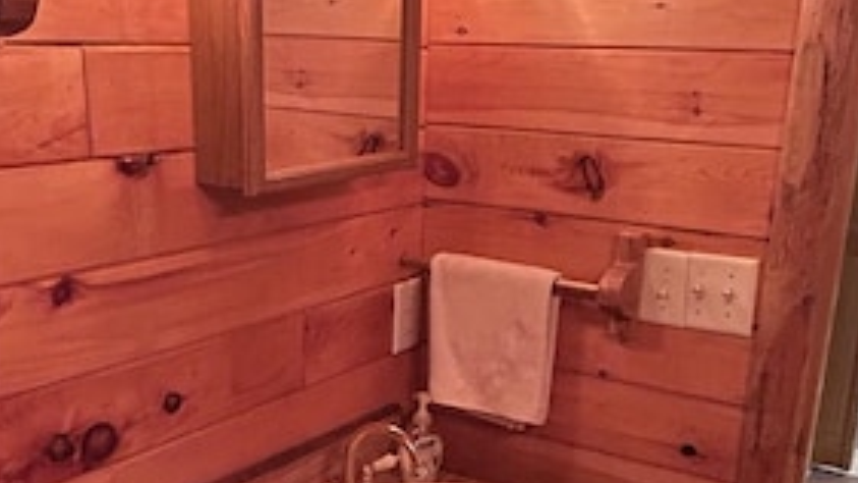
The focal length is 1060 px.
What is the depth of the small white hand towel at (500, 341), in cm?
181.4
